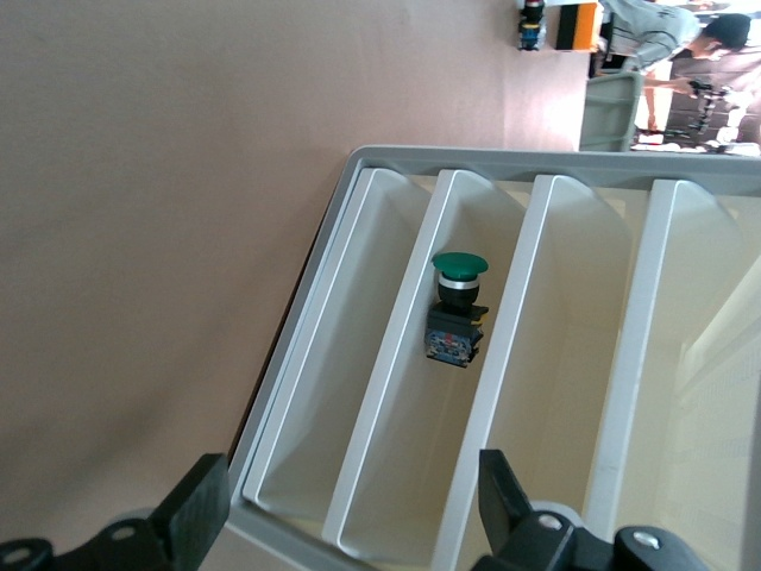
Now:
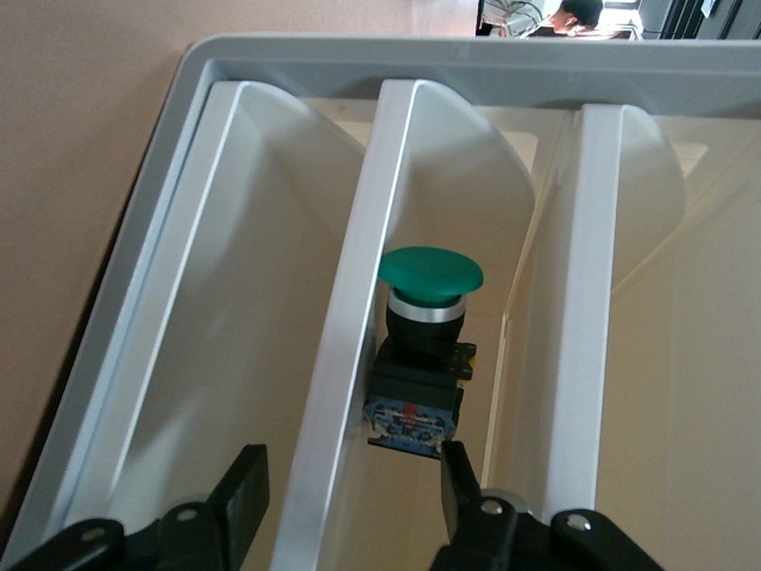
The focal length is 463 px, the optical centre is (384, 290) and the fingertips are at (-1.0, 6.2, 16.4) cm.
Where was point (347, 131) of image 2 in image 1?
[428, 190]
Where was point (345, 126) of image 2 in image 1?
[427, 188]
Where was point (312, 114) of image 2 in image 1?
[409, 183]
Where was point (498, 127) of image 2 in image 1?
[506, 190]
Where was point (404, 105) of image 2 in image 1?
[449, 182]
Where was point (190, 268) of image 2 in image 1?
[346, 257]
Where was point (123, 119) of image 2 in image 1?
[319, 193]
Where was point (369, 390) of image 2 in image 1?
[427, 326]
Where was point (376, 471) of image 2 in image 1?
[431, 370]
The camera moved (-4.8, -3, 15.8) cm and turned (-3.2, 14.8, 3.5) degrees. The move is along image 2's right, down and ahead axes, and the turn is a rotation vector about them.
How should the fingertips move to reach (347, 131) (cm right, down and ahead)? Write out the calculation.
Match in image 1: (428, 190)
Lens distortion: small
Without the rotation = (428, 190) rotated by (3.2, -14.8, -3.5) degrees = (300, 162)
Disparity in x = 300 - 347 = -47 px
Pixels from centre = 300 - 384 = -84 px
Depth = (focal length * move right - pixels from centre * move ahead) / disparity = (463 * (-4.8) - (-84) * 15.8) / (-47) = (-2222.4 - (-1327.2)) / (-47) = -895.2 / (-47) = 19.0 cm
Right of the camera = (x - centre x) * depth / focal length = (347 - 384) * 19.0 / 463 = -1.5 cm
Down from the camera = (y - centre y) * depth / focal length = (131 - 290) * 19.0 / 463 = -6.5 cm
From the fingertips = (right, down, depth) - fingertips = (-1.5, -6.5, 19.0) - (-1.0, 6.2, 16.4) = (-0.5, -12.7, 2.6) cm
Between the fingers? no
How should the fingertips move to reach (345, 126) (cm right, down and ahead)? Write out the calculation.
Match in image 1: (427, 188)
Lens distortion: small
Without the rotation = (427, 188) rotated by (3.2, -14.8, -3.5) degrees = (299, 160)
Disparity in x = 299 - 345 = -46 px
Pixels from centre = 299 - 384 = -85 px
Depth = (focal length * move right - pixels from centre * move ahead) / disparity = (463 * (-4.8) - (-85) * 15.8) / (-46) = (-2222.4 - (-1343)) / (-46) = -879.4 / (-46) = 19.1 cm
Right of the camera = (x - centre x) * depth / focal length = (345 - 384) * 19.1 / 463 = -1.6 cm
Down from the camera = (y - centre y) * depth / focal length = (126 - 290) * 19.1 / 463 = -6.8 cm
From the fingertips = (right, down, depth) - fingertips = (-1.6, -6.8, 19.1) - (-1.0, 6.2, 16.4) = (-0.6, -13.0, 2.7) cm
Between the fingers? no
